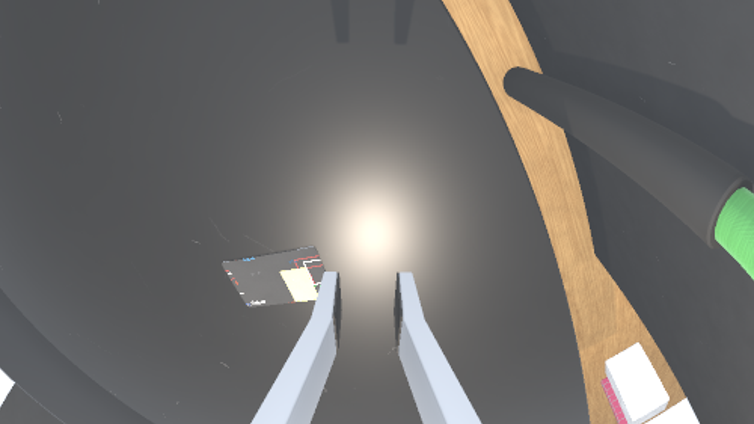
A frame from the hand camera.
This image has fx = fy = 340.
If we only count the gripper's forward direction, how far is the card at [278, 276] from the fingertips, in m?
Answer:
0.104m.
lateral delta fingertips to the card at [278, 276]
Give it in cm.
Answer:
Left: 7.4cm.
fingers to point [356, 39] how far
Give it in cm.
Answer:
13.8cm.
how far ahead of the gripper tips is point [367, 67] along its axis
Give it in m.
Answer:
0.108m.
